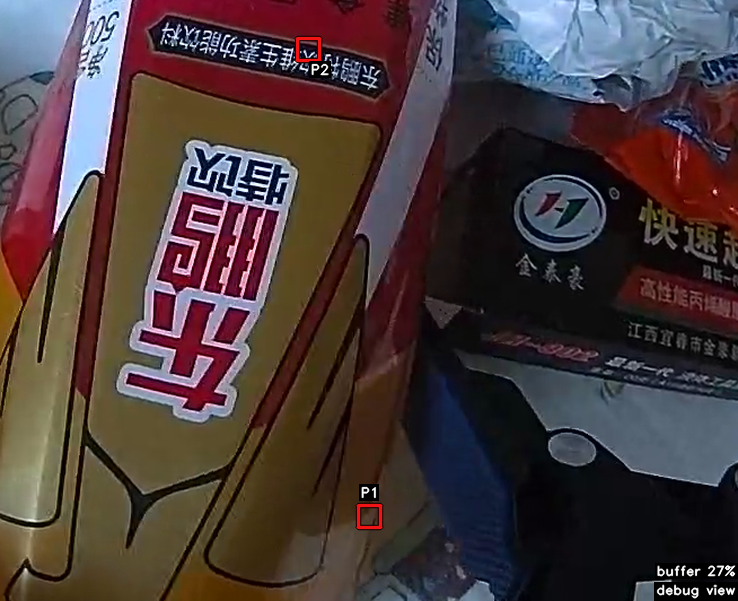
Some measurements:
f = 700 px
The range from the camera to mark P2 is 0.094 m.
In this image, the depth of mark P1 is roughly 0.096 m.
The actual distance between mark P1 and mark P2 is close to 0.067 m.
